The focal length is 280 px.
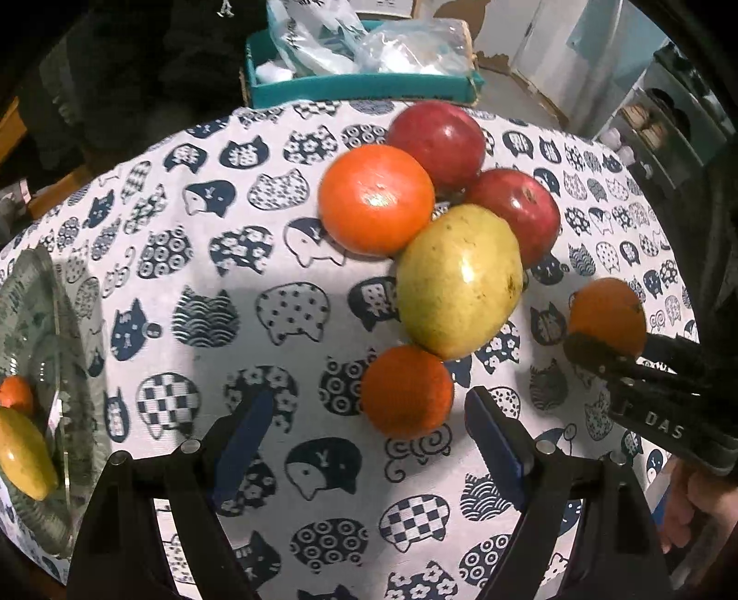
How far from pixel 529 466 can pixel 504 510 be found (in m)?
0.105

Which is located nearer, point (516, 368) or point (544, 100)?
point (516, 368)

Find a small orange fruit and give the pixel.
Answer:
[16, 391]

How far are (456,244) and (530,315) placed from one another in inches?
4.38

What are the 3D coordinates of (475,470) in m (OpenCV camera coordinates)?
(0.064, 0.093, 0.139)

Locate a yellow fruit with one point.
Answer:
[22,453]

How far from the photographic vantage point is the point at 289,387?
0.139 meters

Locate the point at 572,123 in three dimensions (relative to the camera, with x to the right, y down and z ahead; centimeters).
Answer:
(99.1, -90.5, 85.8)

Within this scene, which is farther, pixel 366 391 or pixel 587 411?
pixel 587 411

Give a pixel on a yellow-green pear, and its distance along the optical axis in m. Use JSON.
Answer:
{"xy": [458, 282], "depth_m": 0.112}

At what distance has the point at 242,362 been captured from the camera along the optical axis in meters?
0.137

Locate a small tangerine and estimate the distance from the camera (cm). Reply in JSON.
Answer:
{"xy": [406, 389], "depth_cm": 11.4}

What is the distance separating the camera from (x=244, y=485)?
0.113 m

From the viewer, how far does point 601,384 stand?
0.166 metres

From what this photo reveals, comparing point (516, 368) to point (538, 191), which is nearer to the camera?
point (538, 191)

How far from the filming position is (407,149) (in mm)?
154

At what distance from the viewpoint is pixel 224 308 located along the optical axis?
0.141m

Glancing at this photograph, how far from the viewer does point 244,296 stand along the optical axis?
0.148m

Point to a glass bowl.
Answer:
(68, 369)

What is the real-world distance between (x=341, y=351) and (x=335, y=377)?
15mm

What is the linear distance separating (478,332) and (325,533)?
12.9 cm

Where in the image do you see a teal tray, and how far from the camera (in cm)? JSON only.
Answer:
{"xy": [364, 88], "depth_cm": 28.6}

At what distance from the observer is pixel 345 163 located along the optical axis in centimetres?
13.4
